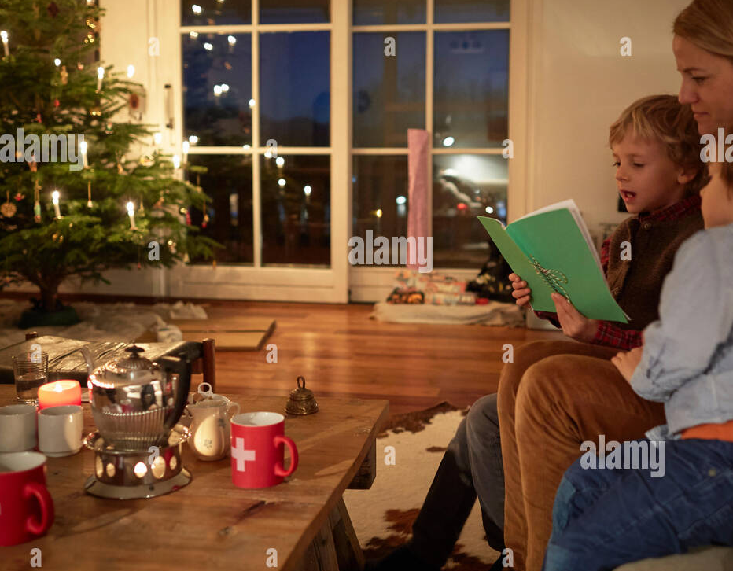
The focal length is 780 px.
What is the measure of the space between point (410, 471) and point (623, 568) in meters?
1.09

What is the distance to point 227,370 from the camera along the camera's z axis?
301cm

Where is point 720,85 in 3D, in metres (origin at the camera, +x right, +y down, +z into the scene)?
(0.50, -0.28, 1.09)

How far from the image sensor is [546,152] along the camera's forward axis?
3.96 metres

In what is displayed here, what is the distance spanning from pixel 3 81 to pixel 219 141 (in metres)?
1.45

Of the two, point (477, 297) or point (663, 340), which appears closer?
point (663, 340)

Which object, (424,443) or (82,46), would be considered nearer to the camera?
(424,443)

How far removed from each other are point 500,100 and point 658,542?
3.75 metres

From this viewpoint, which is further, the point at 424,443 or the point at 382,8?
the point at 382,8

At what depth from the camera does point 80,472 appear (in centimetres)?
107

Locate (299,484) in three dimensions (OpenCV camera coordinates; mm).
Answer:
(-87, 259, 1014)

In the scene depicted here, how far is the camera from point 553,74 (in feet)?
12.9

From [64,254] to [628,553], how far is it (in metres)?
3.10

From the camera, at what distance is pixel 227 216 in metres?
4.67

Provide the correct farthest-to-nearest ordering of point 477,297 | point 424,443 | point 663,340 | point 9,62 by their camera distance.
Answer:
point 477,297 > point 9,62 > point 424,443 > point 663,340

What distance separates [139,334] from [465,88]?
2.24 meters

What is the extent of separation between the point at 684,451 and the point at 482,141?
3655mm

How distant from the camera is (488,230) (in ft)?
4.45

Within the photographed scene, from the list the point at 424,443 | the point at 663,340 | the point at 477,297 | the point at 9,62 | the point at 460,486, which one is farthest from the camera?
the point at 477,297

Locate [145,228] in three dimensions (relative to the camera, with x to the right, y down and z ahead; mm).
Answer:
(-979, -253, 3501)

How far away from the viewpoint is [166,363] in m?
1.02

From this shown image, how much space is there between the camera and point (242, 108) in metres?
4.56

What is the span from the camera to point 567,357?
1129 millimetres
